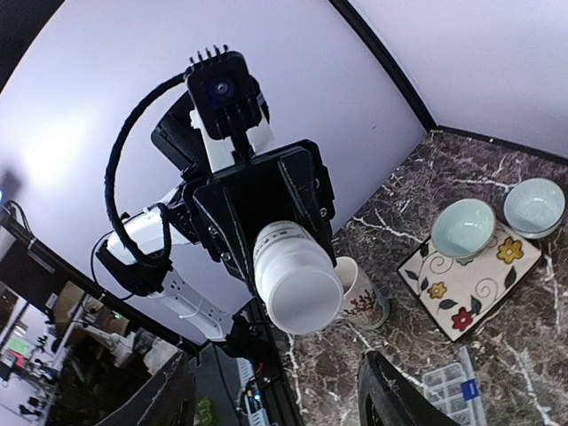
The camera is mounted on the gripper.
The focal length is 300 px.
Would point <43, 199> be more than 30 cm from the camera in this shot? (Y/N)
Y
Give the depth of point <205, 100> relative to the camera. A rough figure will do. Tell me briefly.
The camera is 16 cm from point <205, 100>.
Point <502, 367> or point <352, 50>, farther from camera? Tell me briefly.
I think point <352, 50>.
